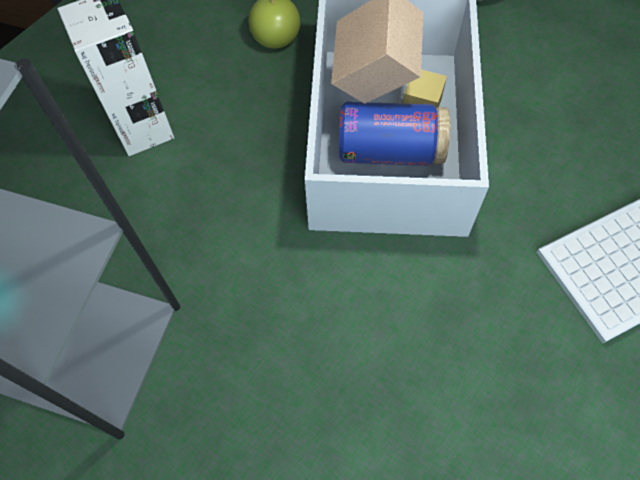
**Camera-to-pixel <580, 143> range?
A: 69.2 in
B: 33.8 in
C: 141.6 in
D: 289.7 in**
B: 33.8 in

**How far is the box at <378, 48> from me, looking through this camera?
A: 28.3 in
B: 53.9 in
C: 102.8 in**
A: 28.3 in

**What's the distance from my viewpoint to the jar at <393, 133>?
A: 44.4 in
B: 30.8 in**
B: 30.8 in

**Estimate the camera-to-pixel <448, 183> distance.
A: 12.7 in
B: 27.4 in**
B: 27.4 in

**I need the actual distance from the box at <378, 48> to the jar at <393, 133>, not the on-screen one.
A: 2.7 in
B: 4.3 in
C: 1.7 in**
B: 4.3 in

